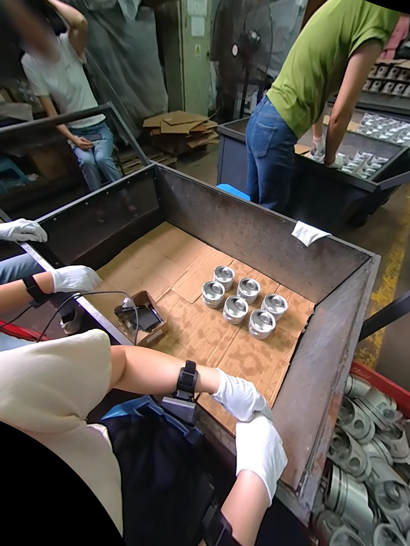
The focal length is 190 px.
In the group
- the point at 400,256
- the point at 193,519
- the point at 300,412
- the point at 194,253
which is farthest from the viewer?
the point at 400,256

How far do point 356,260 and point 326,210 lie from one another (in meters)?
0.644

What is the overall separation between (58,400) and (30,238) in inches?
28.41

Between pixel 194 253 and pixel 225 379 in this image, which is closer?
pixel 225 379

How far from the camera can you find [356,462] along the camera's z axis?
0.581 m

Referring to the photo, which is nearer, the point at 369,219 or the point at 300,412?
the point at 300,412

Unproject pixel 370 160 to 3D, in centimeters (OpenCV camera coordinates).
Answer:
(119.5, -81.1, 134.0)

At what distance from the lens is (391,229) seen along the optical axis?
168.7cm

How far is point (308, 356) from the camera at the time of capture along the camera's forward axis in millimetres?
644

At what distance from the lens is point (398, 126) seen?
1.539 m

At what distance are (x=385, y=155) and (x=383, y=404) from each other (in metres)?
1.607

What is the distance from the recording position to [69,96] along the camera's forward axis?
120.8 cm

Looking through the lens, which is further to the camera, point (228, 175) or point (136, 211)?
point (136, 211)

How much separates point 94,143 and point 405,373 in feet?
8.789

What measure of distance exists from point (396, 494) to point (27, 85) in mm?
2990

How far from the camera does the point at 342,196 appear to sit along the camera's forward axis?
1.075m

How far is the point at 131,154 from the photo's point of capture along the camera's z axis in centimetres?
224.7

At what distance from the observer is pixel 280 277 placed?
3.233 ft

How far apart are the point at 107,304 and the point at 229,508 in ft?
2.766

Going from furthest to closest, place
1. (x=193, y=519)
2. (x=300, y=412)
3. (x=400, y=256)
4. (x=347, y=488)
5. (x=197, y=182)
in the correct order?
1. (x=400, y=256)
2. (x=197, y=182)
3. (x=347, y=488)
4. (x=300, y=412)
5. (x=193, y=519)

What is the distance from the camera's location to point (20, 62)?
3.532ft

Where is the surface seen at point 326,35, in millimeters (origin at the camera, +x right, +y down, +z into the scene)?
(437, -859, 668)

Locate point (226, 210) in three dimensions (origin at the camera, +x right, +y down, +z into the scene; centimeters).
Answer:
(10.5, -30.9, 91.5)
